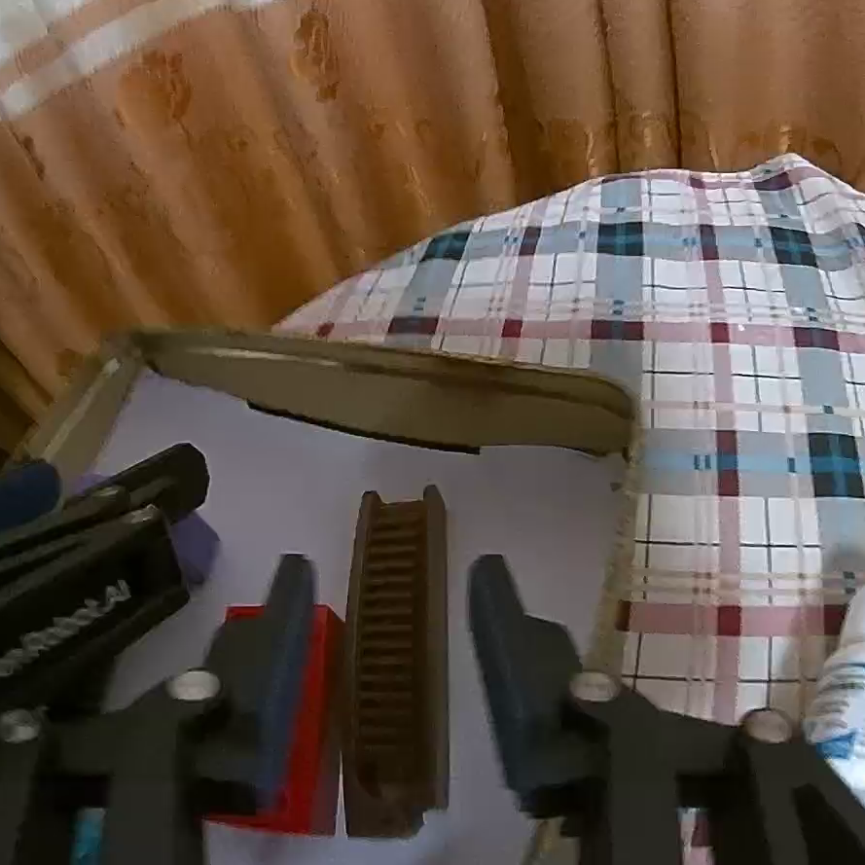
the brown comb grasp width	2.7 cm
